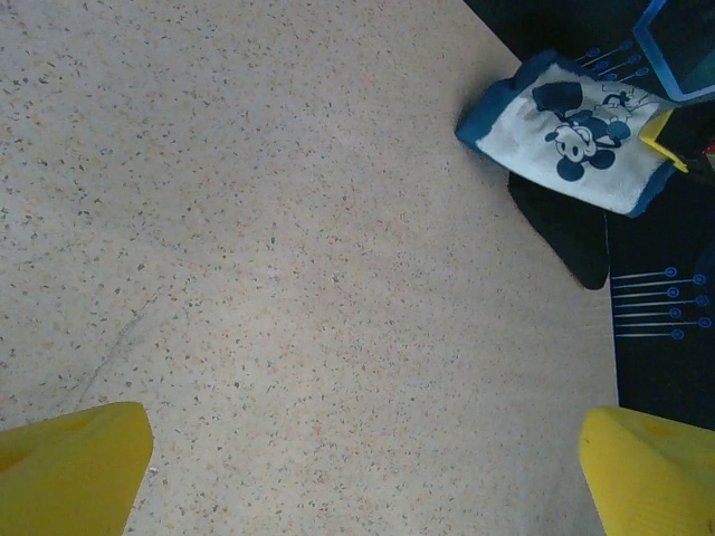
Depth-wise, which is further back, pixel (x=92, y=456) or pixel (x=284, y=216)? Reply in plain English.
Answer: Pixel (x=284, y=216) is deeper.
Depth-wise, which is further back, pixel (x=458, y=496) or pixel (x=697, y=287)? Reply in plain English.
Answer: Pixel (x=697, y=287) is deeper.
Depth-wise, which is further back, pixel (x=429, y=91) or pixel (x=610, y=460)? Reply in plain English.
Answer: Pixel (x=429, y=91) is deeper.
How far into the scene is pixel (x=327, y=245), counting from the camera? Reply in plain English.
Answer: Depth: 35.7 cm.
